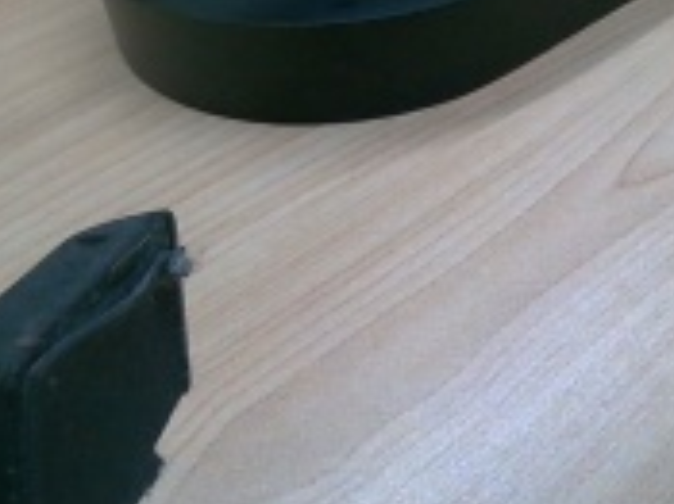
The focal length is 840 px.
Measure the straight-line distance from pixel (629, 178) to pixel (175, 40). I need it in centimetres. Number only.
12.5
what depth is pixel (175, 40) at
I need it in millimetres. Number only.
229
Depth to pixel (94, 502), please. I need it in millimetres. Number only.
79
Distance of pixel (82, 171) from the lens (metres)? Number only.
0.231
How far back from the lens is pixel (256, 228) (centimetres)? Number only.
20.6
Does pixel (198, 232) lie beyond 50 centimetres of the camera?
No
